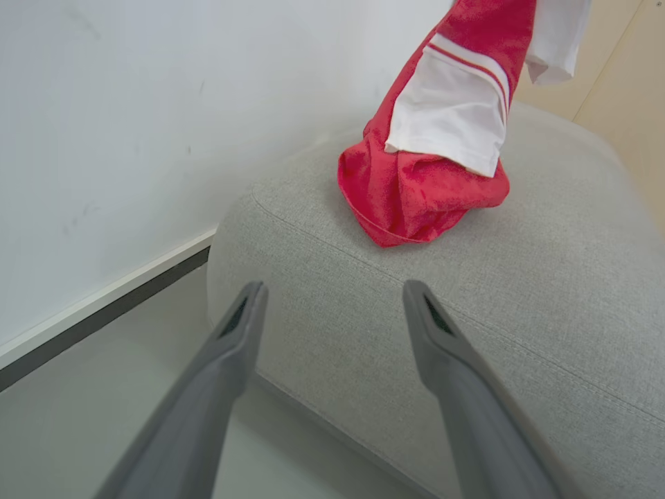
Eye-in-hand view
1. From this vantage point, how far off is the clothing located at (416, 194)?
0.309 m
2. Which is nearer in depth, the seat located at (541, 326) or the wall located at (22, 138)?
the seat
3. I'd like to know which is nearer the camera: pixel (52, 347) or pixel (100, 53).
pixel (100, 53)
4. distance camera pixel (233, 57)
0.566 m
5. Roughly how far is the clothing located at (416, 194) from pixel (233, 57) in the actual scene?
0.442 m
6. distance from the wall located at (22, 138) to pixel (290, 443)?
0.509 m
7. Which object, pixel (479, 104) or pixel (290, 443), has more distance to the camera?
pixel (290, 443)
